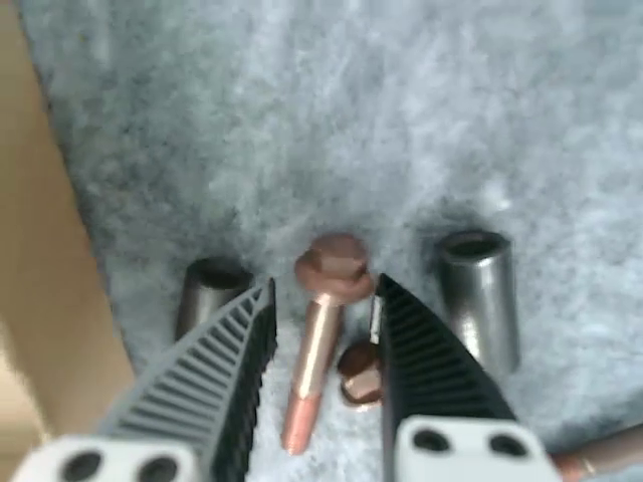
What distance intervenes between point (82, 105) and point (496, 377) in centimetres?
12.2

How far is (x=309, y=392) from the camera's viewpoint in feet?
0.412

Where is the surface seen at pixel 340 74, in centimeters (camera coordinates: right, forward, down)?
(0.4, 10.5, -3.9)

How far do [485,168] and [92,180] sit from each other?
0.328ft

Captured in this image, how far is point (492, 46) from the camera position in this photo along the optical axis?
9.9 cm

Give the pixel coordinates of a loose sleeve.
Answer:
(477, 296)

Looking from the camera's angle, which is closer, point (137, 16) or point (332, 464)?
point (137, 16)

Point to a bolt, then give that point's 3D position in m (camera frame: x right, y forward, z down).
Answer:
(318,341), at (-0.001, 0.118, 0.026)

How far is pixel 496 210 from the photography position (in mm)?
113

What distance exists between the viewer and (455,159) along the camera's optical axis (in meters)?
0.109

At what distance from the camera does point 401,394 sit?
8.5 cm

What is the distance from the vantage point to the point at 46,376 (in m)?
0.096

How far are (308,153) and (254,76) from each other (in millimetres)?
22

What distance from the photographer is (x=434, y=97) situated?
104mm

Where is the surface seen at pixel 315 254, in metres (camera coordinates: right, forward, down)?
(-0.002, 0.109, 0.003)

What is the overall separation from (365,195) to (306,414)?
65 mm

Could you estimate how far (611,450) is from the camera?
13.0cm

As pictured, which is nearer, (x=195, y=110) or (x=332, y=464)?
(x=195, y=110)

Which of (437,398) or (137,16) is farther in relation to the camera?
(137,16)
